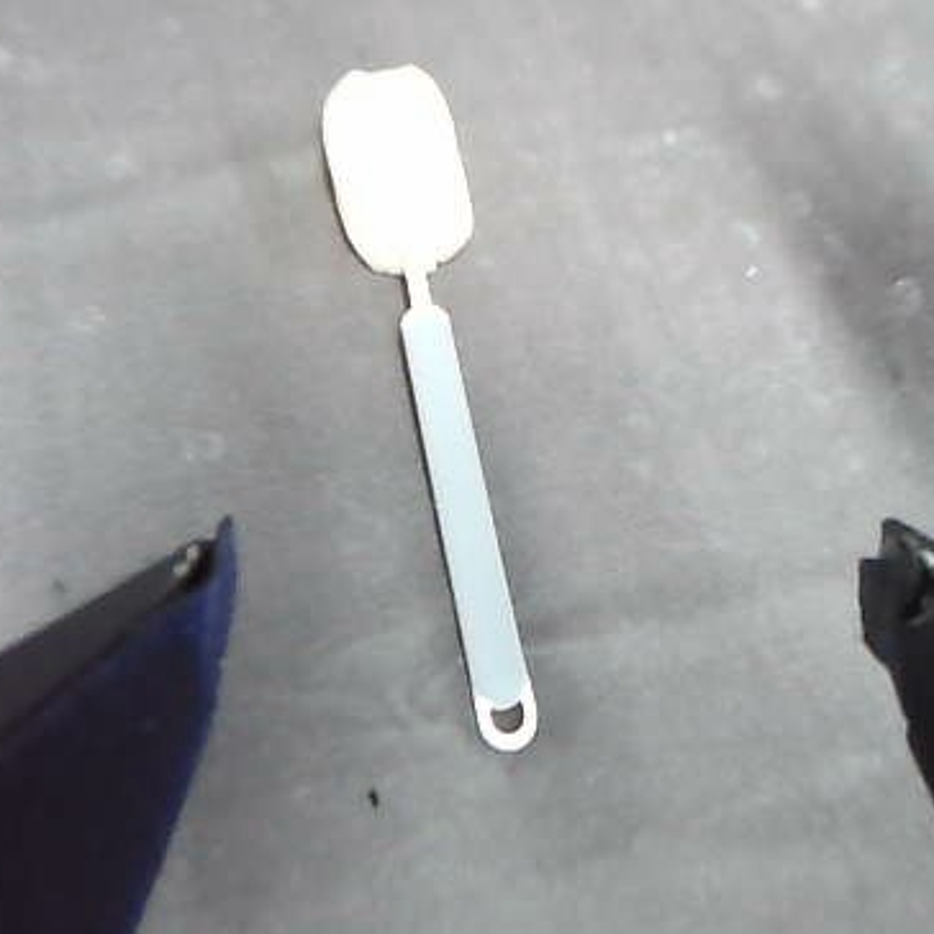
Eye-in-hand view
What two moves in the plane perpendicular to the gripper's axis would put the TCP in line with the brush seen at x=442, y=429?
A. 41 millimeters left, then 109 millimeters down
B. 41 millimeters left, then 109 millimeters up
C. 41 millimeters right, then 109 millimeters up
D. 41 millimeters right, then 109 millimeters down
A
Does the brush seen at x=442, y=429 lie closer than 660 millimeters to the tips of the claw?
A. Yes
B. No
A
